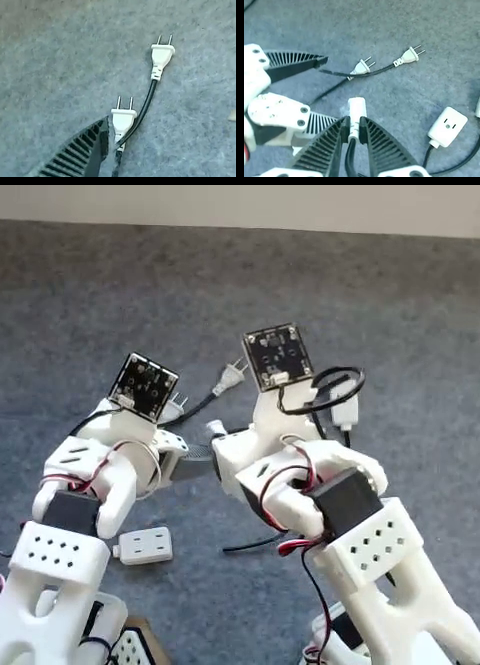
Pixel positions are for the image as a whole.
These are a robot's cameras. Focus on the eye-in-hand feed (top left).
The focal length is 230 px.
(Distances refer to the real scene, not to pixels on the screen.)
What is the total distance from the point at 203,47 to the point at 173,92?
66 mm

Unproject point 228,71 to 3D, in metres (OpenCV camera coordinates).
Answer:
(0.117, -0.018, 0.249)

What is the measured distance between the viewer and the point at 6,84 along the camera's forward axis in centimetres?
31.4

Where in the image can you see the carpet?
(205, 116)

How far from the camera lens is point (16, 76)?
31.6 centimetres

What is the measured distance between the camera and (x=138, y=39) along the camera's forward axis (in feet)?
0.982

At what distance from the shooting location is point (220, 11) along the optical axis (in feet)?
0.954

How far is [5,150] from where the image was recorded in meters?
0.269

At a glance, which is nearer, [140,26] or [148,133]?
[148,133]

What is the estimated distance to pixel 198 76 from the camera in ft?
0.837

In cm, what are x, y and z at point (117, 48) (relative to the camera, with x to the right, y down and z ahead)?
(-0.1, -5.1, 30.1)

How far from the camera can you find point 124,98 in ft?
0.866

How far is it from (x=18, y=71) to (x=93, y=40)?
0.110 meters

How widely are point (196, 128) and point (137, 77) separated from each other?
8.7 centimetres

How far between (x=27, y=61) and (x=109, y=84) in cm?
12.6

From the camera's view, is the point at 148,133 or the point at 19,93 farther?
the point at 19,93

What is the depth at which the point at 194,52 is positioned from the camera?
0.271 meters
